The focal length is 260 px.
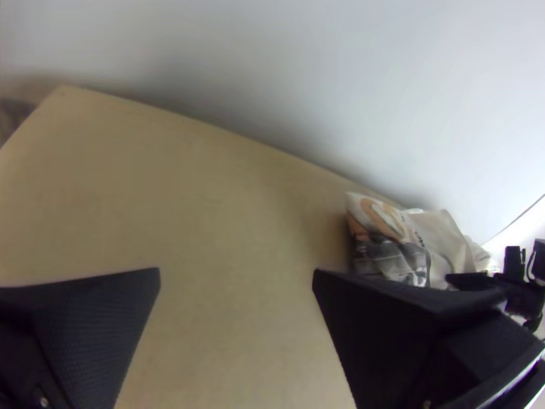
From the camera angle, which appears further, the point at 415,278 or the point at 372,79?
the point at 372,79

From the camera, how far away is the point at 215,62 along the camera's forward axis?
1.412ft

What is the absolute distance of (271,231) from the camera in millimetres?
339

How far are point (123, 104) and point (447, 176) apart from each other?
2.607 ft

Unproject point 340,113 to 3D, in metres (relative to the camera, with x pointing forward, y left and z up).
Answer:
(0.512, -0.146, 0.189)

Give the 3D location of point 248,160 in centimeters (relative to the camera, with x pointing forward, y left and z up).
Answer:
(39.7, 3.6, 6.8)

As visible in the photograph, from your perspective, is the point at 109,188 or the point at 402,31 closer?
the point at 109,188

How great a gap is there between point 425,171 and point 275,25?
51.9 centimetres

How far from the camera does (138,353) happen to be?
0.616ft

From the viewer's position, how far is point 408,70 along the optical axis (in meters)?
0.417

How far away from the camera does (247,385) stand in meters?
0.216

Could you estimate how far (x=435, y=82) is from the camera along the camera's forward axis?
1.396 ft

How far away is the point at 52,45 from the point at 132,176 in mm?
449

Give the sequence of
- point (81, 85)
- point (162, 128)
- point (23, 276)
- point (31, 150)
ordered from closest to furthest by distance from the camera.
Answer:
point (23, 276)
point (31, 150)
point (162, 128)
point (81, 85)

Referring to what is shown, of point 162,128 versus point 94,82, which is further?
point 94,82

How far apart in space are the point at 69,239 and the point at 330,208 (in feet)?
1.217

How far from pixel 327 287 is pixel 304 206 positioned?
0.301 metres

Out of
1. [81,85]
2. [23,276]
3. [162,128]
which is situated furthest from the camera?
[81,85]

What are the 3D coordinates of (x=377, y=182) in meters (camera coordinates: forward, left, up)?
(0.665, -0.284, 0.058)

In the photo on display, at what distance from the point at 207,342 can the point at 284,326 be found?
0.090 metres

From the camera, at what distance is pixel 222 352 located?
0.742 feet

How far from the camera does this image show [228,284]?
0.891 feet

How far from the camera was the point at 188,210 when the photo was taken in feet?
0.982
